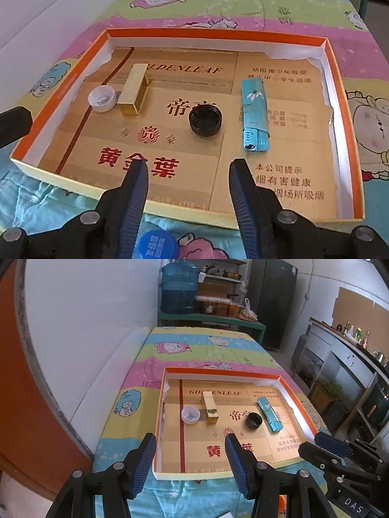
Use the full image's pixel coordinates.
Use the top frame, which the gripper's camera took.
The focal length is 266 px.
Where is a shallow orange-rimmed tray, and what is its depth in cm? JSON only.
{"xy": [346, 125], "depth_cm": 20.6}
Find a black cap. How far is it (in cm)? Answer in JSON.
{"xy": [204, 121], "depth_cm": 24.4}
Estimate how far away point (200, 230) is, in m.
0.182
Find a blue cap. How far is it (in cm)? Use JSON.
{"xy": [158, 247], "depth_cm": 16.5}
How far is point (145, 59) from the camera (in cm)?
35.0
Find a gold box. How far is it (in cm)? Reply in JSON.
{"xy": [134, 95], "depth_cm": 26.5}
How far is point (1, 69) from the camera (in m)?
0.286
